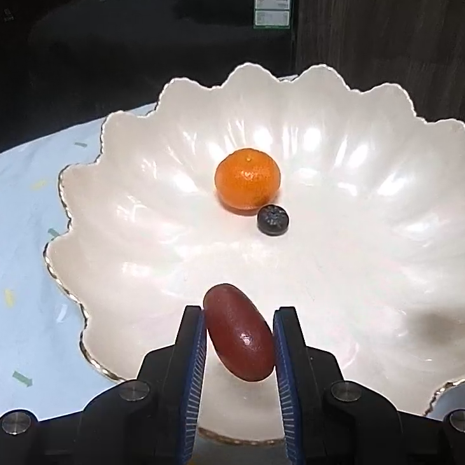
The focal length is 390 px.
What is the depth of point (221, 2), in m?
0.41
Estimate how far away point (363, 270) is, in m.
0.25
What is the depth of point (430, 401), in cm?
13.2
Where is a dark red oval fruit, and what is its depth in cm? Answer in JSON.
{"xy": [238, 330], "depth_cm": 11.3}
